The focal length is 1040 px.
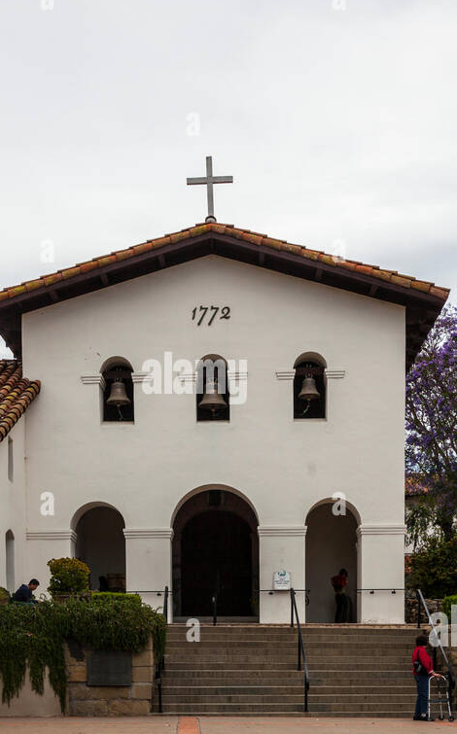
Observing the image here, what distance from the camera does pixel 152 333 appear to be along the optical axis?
21.3 meters

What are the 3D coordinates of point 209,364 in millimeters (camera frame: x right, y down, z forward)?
(-387, -54, 21174)

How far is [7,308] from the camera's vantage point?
70.0ft

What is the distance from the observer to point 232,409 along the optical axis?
829 inches

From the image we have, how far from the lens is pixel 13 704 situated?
52.1ft

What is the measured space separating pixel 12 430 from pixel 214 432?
4014 mm

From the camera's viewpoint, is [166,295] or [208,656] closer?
[208,656]

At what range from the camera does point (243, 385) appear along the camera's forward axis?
830 inches

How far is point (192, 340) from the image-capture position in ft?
69.9

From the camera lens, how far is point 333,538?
73.9 feet

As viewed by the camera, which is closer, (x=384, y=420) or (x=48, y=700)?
(x=48, y=700)

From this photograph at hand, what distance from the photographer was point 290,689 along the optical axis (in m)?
16.9

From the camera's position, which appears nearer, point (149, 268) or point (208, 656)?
point (208, 656)

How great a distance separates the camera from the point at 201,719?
51.0 feet

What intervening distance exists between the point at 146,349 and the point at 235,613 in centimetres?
607

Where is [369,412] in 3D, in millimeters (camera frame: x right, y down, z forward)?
(2817, 924, 21022)

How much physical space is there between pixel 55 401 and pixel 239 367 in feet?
12.5

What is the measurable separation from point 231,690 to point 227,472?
5136 millimetres

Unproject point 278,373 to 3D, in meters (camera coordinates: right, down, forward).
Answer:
(1.01, 0.14, 21.16)

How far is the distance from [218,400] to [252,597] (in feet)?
15.4

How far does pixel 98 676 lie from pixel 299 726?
337 cm
